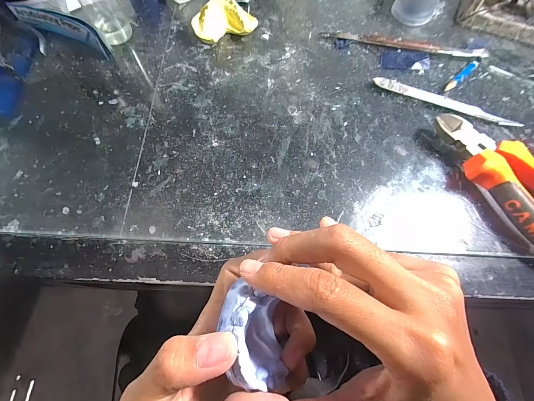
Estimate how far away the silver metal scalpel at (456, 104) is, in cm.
26.3
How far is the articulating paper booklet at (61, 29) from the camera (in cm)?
28.1
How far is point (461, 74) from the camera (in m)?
0.27
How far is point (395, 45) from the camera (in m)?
0.28
